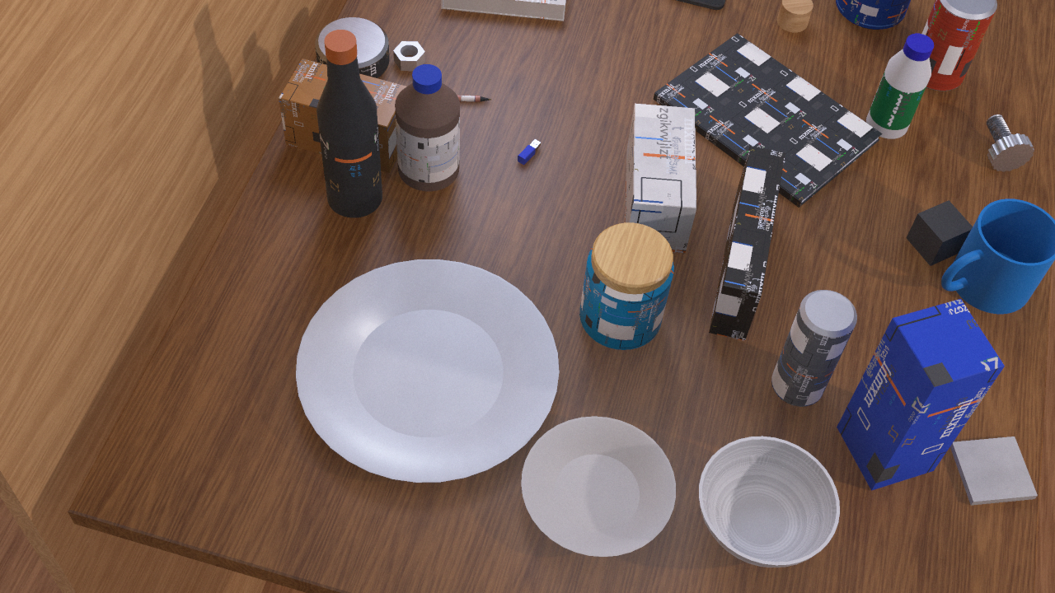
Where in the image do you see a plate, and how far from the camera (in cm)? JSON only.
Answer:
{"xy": [427, 371], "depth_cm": 126.4}

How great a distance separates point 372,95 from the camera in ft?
4.514

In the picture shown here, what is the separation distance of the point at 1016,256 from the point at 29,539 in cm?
105.6

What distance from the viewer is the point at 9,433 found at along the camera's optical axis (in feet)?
3.604

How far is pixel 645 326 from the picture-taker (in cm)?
126.1

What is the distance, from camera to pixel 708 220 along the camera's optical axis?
139.8 cm

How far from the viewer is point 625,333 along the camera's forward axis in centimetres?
126.2

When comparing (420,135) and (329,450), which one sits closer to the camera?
(329,450)

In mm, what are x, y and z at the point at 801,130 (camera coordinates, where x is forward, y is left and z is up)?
(1467, -315, 191)

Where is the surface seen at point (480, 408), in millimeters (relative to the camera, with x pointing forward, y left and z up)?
(1243, 45, -109)

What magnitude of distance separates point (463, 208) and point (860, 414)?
1.560ft

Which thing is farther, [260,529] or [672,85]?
[672,85]

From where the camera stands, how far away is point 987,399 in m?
1.283

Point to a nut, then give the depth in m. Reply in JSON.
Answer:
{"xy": [406, 51], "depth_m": 1.513}

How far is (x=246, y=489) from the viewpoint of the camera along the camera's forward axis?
1.185 meters

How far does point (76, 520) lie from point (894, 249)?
881 millimetres

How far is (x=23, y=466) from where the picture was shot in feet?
3.737

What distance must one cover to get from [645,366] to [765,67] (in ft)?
1.479

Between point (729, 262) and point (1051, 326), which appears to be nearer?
point (729, 262)
